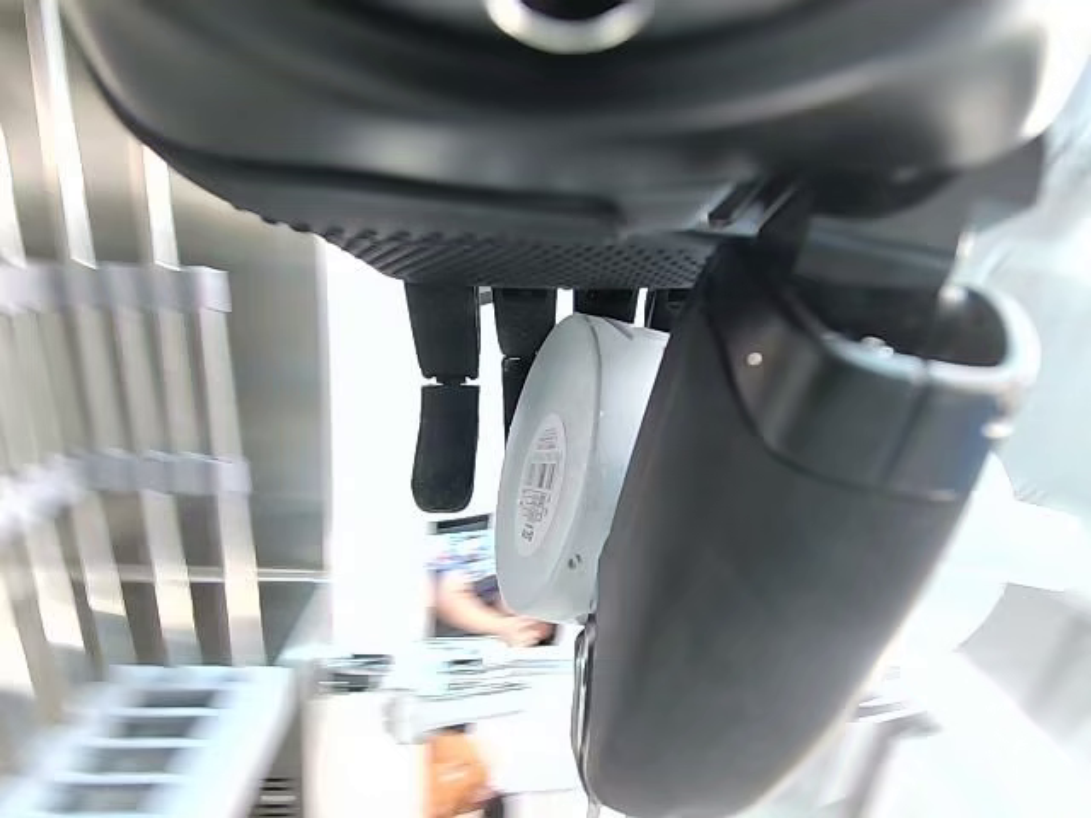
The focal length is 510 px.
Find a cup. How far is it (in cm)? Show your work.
Location: (571, 462)
Opposite edges: (522, 614), (607, 319)
Span in the image = sqrt((607 - 522)**2 + (614 - 319)**2) = 307 px
Actual span ~ 6.3 cm
Depth = focal length * actual span / span in the image = 510 * 6.3 / 307 = 10.5 cm
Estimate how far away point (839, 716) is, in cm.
6.2
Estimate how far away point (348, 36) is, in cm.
3.8
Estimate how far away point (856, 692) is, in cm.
6.0
